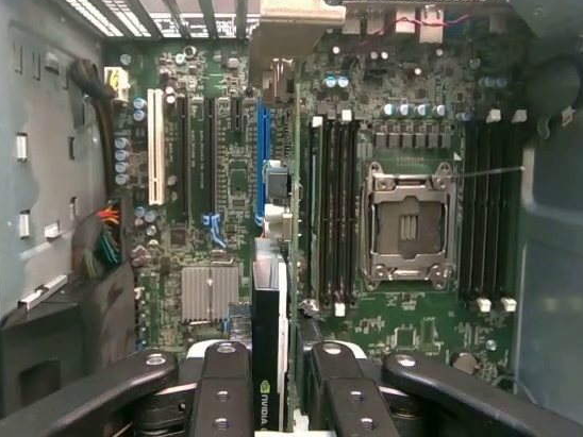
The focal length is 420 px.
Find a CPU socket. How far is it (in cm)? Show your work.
Pixel: (407, 227)
Endpoints: (408, 174), (408, 280)
Size in the image = 280 - 174 = 106 px
True size ~ 8.4 cm
Depth = focal length * true size / size in the image = 420 * 8.4 / 106 = 33.3 cm
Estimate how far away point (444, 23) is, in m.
0.293
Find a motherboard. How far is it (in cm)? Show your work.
Pixel: (407, 136)
Endpoints: (131, 193), (515, 198)
Size in the image = sqrt((515 - 131)**2 + (198 - 193)**2) = 384 px
True size ~ 30.4 cm
Depth = focal length * true size / size in the image = 420 * 30.4 / 384 = 33.2 cm
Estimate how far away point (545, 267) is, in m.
0.309
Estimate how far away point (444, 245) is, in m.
0.330
